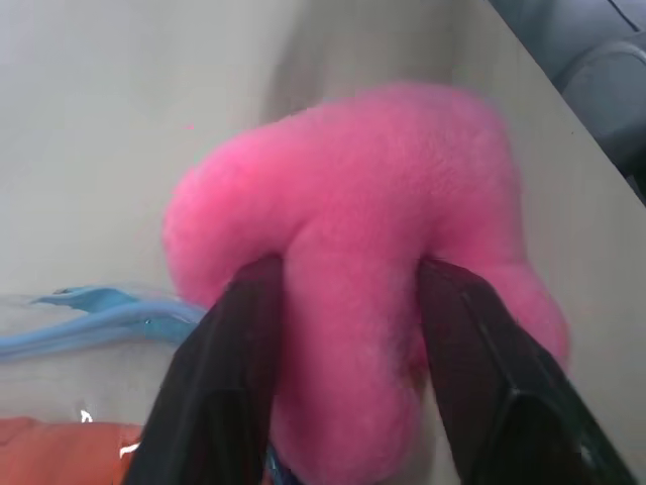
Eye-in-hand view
- What's the depth of the spot at [397, 255] in this frame? Measure in inches. Tell me briefly.
- The distance between the lens and the spot at [397, 255] is 3.5 inches.
- How far from the spot at [396, 255] is the spot at [332, 276]? Measure in inches. Tell me briefly.
- Between the spot at [332, 276] and the spot at [396, 255], the distance is 0.6 inches.
- For this image, determine the depth of the spot at [179, 286]. Measure in inches. Tell me briefly.
- In camera coordinates, the spot at [179, 286] has a depth of 3.9 inches.
- Taking 1.5 inches as the threshold, is the spot at [396, 255] beyond it from the camera? Answer yes or no.
- Yes.
- How far is the spot at [485, 169] from me, looking through this camera? Measure in inches. Tell me briefly.
- The spot at [485, 169] lies at roughly 3.7 inches from the camera.
- The spot at [285, 403] to the spot at [485, 169], how far? Measure in inches. Tell me briefly.
- The spot at [285, 403] and the spot at [485, 169] are 2.8 inches apart.
